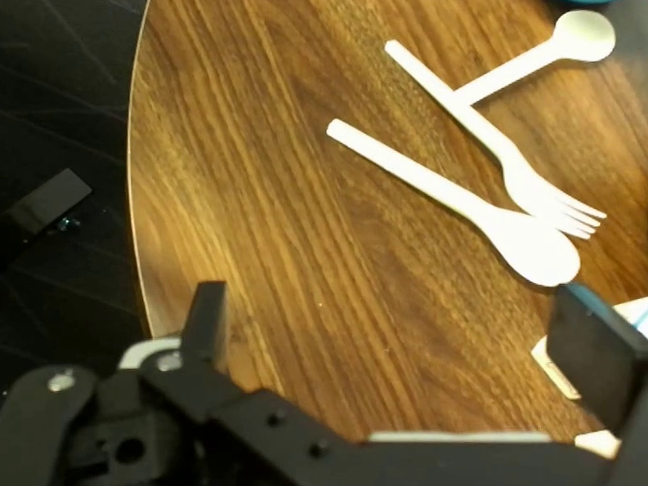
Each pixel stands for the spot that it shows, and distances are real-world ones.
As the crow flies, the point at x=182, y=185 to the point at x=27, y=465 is 20 cm.
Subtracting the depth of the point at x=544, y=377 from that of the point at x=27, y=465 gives -22 cm.
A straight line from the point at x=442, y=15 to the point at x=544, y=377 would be 22 cm long.
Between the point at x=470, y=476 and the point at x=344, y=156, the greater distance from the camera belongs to the point at x=344, y=156.
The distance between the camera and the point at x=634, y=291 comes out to 35 cm.
